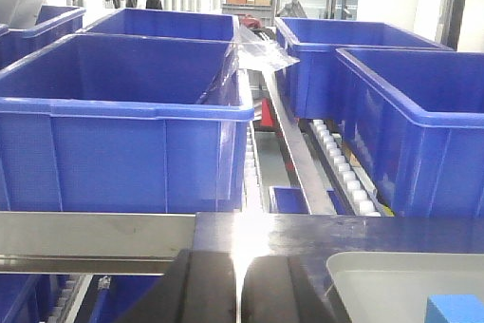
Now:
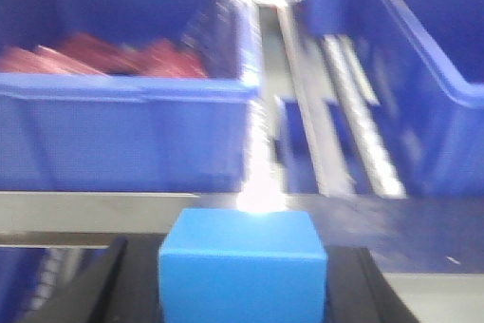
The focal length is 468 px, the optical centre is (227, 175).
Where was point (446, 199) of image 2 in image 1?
[421, 217]
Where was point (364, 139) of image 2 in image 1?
[349, 186]
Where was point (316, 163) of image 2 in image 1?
[305, 196]
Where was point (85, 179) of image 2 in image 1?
[99, 200]
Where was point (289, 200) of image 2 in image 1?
[281, 217]
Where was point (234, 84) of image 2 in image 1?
[232, 108]
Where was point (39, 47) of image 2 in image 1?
hidden
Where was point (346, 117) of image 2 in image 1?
[332, 174]
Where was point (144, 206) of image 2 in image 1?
[150, 227]
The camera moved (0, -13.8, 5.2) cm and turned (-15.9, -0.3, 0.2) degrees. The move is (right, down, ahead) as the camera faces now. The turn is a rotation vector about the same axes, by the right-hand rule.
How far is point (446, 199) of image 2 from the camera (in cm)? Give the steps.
Same point in image 1: (421, 217)
Lens distortion: small
Without the rotation = (421, 217) rotated by (15.9, 0.3, -0.2) degrees = (427, 85)
Disparity in y = 85 - 199 = -114 px
Pixels from centre = 85 - 175 = -90 px
Depth = (focal length * move down - pixels from centre * move ahead) / disparity = (468 * (-13.8) - (-90) * 5.2) / (-114) = (-6458.4 - (-468)) / (-114) = -5990.4 / (-114) = 52.5 cm
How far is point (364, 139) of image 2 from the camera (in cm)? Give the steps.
Same point in image 1: (349, 186)
Lens distortion: small
Without the rotation = (349, 186) rotated by (15.9, 0.3, -0.2) degrees = (356, 53)
Disparity in y = 53 - 139 = -86 px
Pixels from centre = 53 - 175 = -122 px
Depth = (focal length * move down - pixels from centre * move ahead) / disparity = (468 * (-13.8) - (-122) * 5.2) / (-86) = (-6458.4 - (-634.4)) / (-86) = -5824 / (-86) = 67.7 cm
